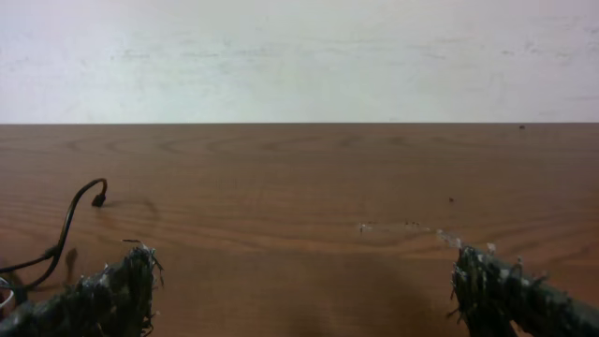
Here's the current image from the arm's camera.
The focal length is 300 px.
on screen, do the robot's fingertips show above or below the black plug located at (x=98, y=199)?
below
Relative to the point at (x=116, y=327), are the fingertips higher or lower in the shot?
higher
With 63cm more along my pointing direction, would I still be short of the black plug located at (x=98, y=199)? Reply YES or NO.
NO
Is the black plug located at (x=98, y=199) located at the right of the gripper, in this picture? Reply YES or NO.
NO
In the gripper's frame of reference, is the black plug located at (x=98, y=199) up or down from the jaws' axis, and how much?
14.1cm down
